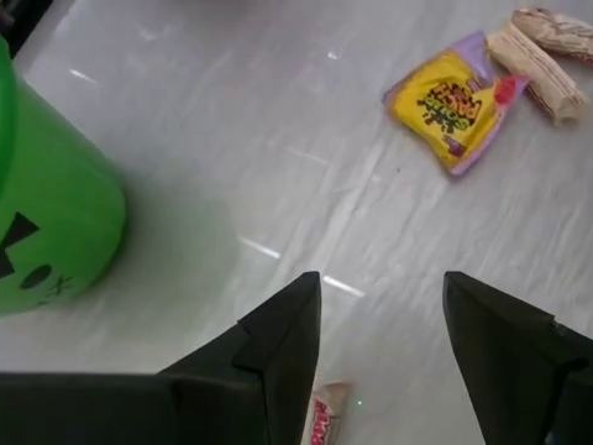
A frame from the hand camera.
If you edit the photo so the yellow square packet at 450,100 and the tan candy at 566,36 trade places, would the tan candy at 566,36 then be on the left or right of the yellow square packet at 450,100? left
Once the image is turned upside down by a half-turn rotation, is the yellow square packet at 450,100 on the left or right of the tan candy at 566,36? right
